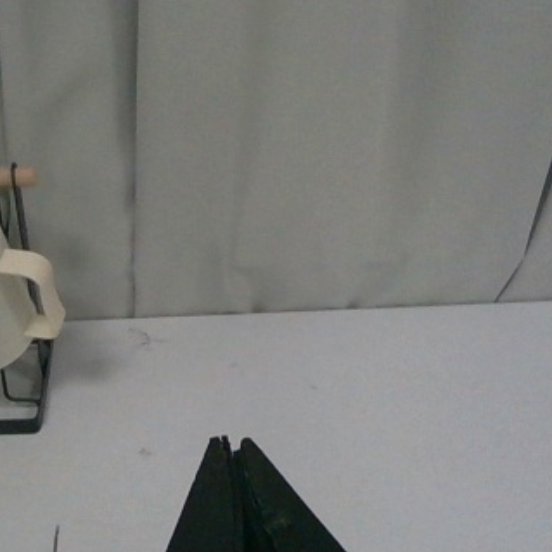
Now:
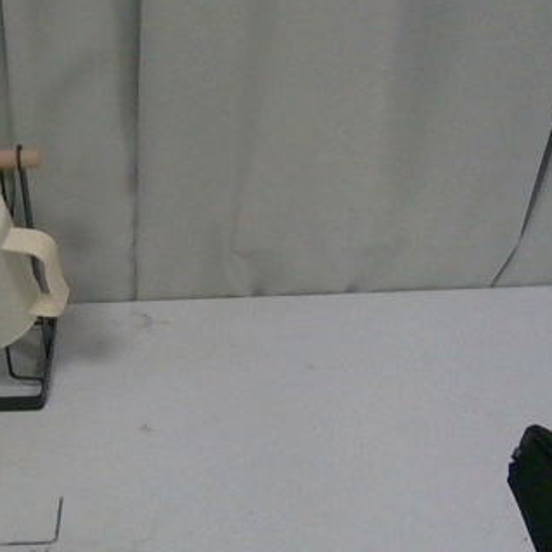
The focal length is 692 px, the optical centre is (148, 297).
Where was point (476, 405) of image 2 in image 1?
[483, 426]
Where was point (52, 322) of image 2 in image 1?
[48, 343]
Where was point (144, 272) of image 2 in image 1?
[142, 289]
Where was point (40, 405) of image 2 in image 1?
[36, 428]
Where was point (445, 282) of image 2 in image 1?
[449, 298]
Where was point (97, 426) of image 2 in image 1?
[95, 450]
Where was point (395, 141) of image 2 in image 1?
[397, 155]
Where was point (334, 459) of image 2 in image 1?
[338, 484]
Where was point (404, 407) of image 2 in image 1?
[408, 428]
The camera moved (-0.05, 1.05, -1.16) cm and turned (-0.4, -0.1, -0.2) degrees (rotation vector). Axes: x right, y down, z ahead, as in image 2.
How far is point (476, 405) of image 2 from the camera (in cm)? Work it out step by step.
Same point in image 1: (483, 426)
Lens distortion: small
With the camera's turn undone = (483, 426) rotated by (0.4, 0.1, 0.2) degrees = (484, 422)
Disparity in y = 422 - 405 = 17 px
Pixels from centre = 422 - 297 = 125 px
Depth = (focal length · move down - pixels from centre · move ahead) / disparity = (692 · 1.05 - 125 · (-1.16)) / 17 = (726.6 - (-145)) / 17 = 871.6 / 17 = 51.3 cm
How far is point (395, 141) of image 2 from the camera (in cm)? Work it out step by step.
Same point in image 1: (397, 155)
Lens distortion: small
With the camera's turn undone = (397, 155) rotated by (0.4, 0.1, 0.2) degrees = (399, 151)
Disparity in y = 151 - 141 = 10 px
Pixels from centre = 151 - 297 = -146 px
Depth = (focal length · move down - pixels from centre · move ahead) / disparity = (692 · 1.05 - (-146) · (-1.16)) / 10 = (726.6 - 169.36) / 10 = 557.24 / 10 = 55.7 cm
